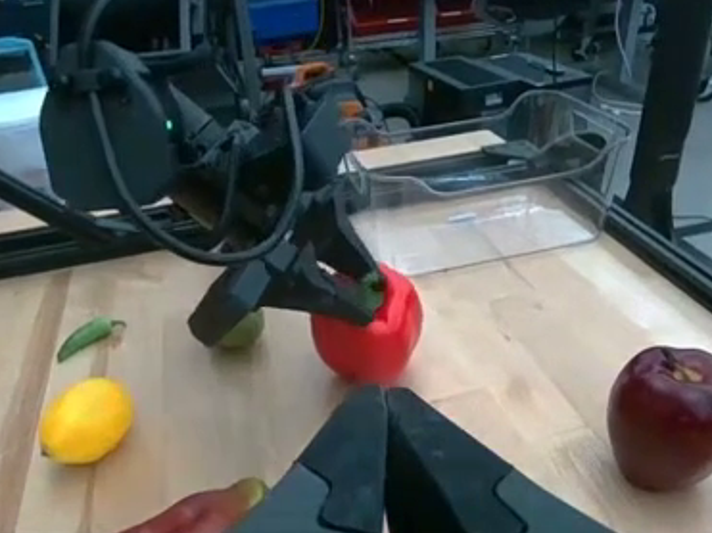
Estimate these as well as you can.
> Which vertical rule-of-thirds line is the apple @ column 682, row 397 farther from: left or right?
Left
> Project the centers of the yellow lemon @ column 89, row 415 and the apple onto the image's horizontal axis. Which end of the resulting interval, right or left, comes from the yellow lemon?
Left
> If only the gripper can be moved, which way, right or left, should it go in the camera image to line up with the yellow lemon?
Left
